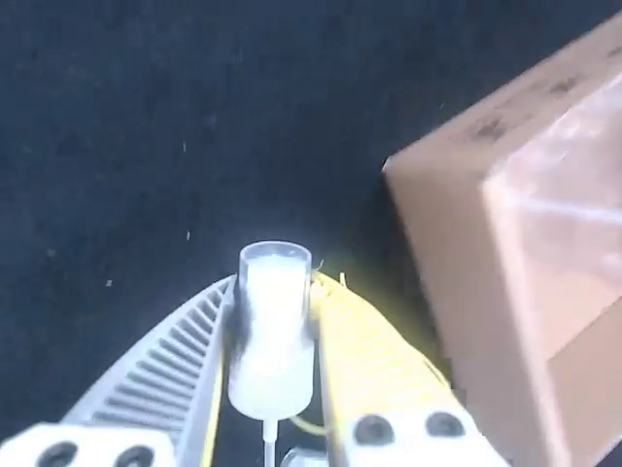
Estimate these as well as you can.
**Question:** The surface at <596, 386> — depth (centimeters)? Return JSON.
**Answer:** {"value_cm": 22.3}

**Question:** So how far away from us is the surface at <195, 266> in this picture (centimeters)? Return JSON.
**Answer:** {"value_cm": 15.6}

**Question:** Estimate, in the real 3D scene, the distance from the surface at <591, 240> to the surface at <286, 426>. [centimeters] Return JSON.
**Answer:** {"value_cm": 19.0}

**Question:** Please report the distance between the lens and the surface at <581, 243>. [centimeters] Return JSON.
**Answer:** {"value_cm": 23.9}

